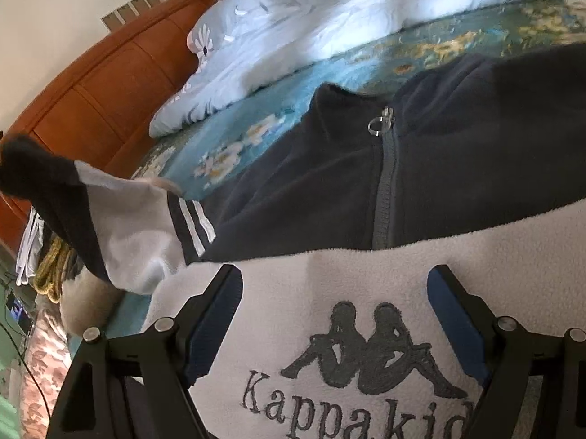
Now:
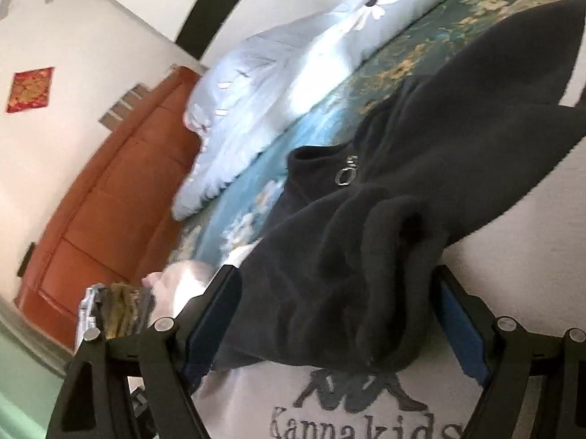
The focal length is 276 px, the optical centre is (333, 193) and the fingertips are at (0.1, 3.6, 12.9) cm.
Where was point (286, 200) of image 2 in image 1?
[300, 132]
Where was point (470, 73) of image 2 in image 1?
[540, 72]
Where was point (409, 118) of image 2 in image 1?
[468, 90]
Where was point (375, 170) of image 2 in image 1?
[421, 126]
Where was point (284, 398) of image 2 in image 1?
[266, 361]
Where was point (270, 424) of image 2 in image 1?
[243, 392]
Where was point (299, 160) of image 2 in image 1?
[333, 92]
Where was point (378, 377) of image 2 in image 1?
[407, 355]
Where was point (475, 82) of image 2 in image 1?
[544, 81]
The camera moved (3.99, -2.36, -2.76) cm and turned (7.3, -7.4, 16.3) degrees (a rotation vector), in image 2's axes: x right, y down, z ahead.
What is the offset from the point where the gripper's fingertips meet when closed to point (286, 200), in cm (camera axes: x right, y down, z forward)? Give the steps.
In image 1: (300, 132)
Lens distortion: small
Without the rotation = (300, 132) rotated by (-7.3, 7.4, -16.3) degrees = (325, 174)
Disparity in x = 325 - 286 = 39 px
Pixels from centre = 325 - 333 = -8 px
Depth = (focal length · move right - pixels from centre · move ahead) / disparity = (276 · 3.99 - (-8) · (-2.76)) / 39 = (1101.24 - 22.08) / 39 = 1079.16 / 39 = 27.7 cm
Right of the camera = (x - centre x) · depth / focal length = (286 - 333) · 27.7 / 276 = -4.7 cm
Down from the camera = (y - centre y) · depth / focal length = (200 - 193) · 27.7 / 276 = 0.7 cm
From the fingertips = (right, down, depth) - fingertips = (-4.7, 0.7, 27.7) - (0.1, 3.6, 12.9) = (-4.8, -2.9, 14.8) cm
Is that point where the fingertips would close? no
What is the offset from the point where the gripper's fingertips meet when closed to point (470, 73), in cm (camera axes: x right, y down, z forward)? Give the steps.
In image 1: (540, 72)
Lens distortion: too large to triangulate
Depth ≈ 13.7 cm
Right of the camera ≈ 8.1 cm
Down from the camera ≈ -7.1 cm
From the fingertips = (right, down, depth) - fingertips = (8.1, -7.1, 13.7) - (0.1, 3.6, 12.9) = (8.0, -10.7, 0.8) cm
Is that point where the fingertips would close? no
